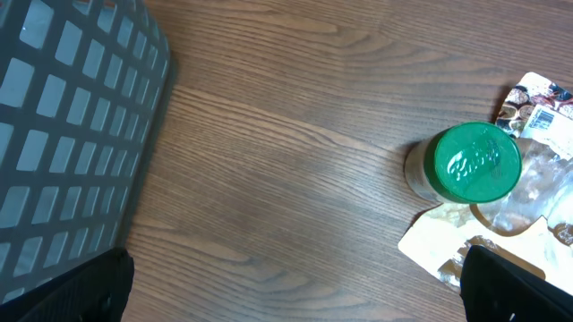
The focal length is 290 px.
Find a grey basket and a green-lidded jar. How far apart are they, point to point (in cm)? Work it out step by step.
Grey basket: at (86, 63), depth ≈ 20.2 cm
Green-lidded jar: at (462, 168), depth ≈ 22.5 cm
Difference across the image ≈ 28.7 cm
Depth difference = 22.5 − 20.2 = 2.3 cm
Total distance = √(difference across the image² + depth difference²) = √(28.7² + 2.3²) = 28.8 cm
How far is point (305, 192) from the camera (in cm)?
32.2
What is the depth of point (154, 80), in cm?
29.3
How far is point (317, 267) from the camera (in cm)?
31.1
